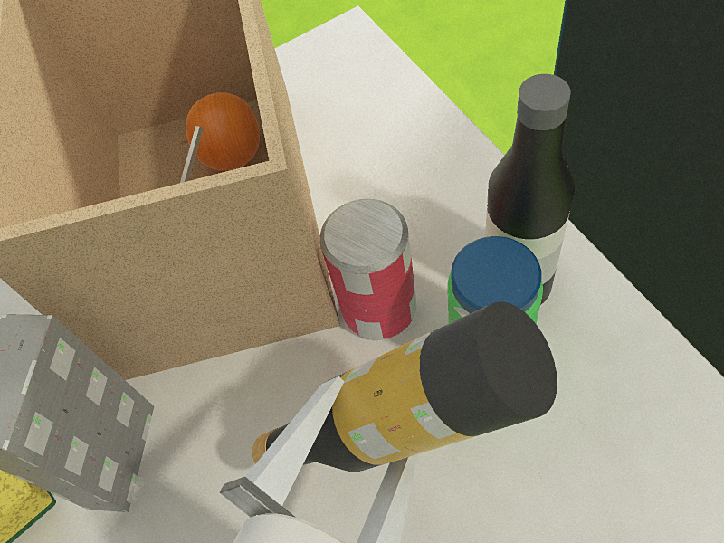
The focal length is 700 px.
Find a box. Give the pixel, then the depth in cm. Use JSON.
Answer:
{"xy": [68, 415], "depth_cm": 46.6}

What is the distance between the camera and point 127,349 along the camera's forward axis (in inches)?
22.38

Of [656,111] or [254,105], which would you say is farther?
[656,111]

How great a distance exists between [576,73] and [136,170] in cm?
73.0

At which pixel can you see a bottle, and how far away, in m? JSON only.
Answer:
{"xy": [535, 176], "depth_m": 0.459}

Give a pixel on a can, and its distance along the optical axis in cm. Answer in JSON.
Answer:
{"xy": [370, 267], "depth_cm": 49.9}

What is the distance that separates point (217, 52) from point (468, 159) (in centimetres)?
27.1

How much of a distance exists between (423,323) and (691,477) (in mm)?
236

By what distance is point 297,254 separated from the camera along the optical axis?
0.51 meters

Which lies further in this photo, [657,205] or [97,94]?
[657,205]

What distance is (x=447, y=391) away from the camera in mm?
343

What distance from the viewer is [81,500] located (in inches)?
20.58

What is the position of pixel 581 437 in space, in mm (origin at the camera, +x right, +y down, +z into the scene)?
(170, 128, 540)

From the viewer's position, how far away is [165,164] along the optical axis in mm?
730

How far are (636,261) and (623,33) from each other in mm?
438

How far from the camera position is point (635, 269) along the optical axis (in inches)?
50.02

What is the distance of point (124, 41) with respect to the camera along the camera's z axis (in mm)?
663

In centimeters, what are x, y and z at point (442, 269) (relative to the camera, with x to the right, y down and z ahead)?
(7.2, -0.2, 63.0)

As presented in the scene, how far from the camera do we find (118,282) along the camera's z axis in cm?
48.7

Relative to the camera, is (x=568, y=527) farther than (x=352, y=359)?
No
